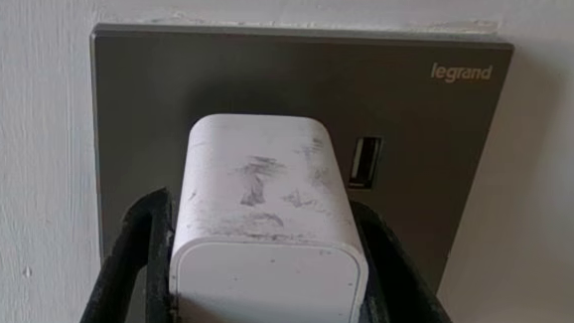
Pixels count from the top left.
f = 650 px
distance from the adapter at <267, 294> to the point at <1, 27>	8.4 centimeters
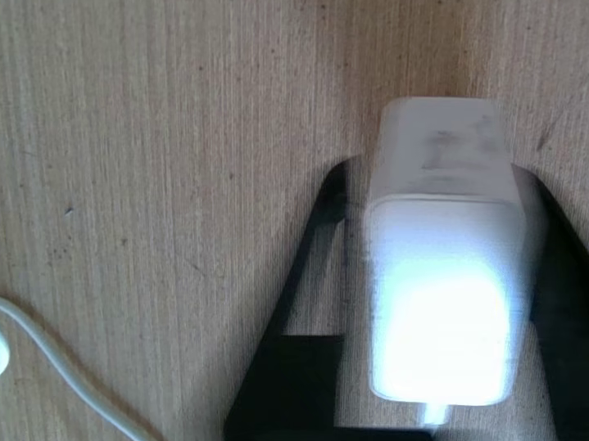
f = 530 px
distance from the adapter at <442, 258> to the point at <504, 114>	6.7 centimeters
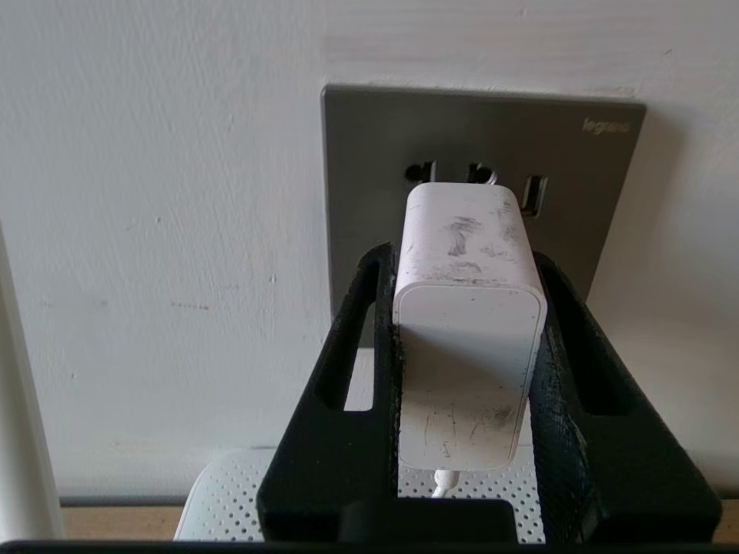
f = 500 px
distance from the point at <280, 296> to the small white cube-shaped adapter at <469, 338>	9.6 centimeters
